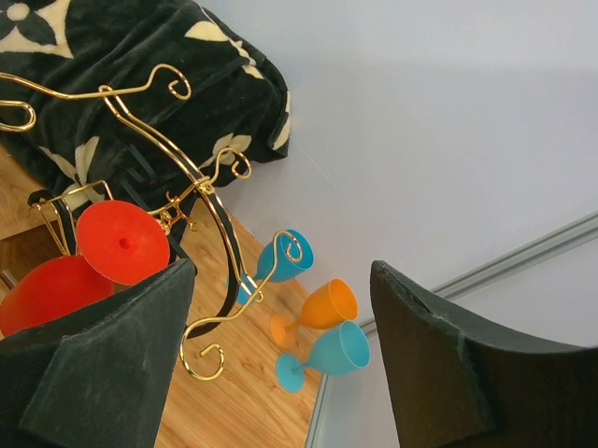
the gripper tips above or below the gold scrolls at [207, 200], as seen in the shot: below
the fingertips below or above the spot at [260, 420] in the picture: above
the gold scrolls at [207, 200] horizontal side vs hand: left
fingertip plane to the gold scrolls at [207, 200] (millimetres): 167
